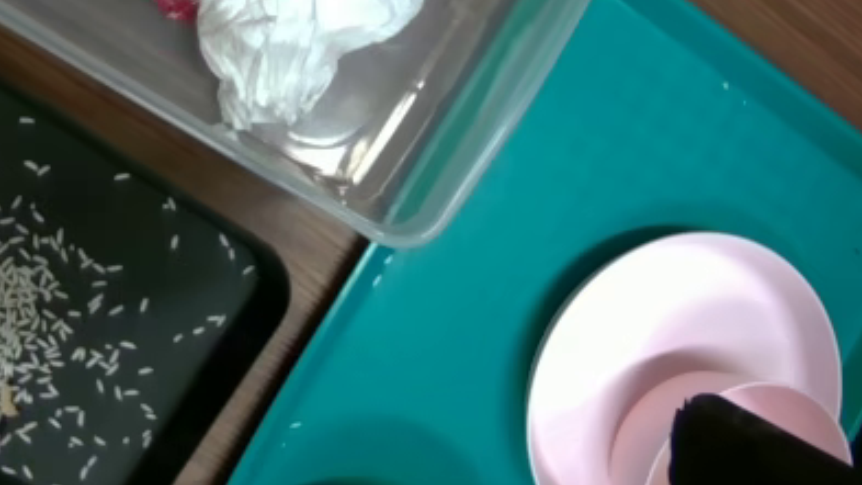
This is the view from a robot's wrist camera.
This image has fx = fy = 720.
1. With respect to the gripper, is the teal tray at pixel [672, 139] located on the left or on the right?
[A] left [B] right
B
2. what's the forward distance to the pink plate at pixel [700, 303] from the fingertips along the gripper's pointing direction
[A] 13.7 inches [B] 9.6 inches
B
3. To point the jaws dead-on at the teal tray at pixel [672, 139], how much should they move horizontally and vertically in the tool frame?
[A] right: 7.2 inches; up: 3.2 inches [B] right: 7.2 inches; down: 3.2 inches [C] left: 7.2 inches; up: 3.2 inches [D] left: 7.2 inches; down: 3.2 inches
B
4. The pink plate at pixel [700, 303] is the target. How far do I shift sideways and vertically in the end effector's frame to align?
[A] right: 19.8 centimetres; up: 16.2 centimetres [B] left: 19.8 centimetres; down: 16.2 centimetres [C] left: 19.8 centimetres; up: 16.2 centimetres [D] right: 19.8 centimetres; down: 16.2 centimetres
D
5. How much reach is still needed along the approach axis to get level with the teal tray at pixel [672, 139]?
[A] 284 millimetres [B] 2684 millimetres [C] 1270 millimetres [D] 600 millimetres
A
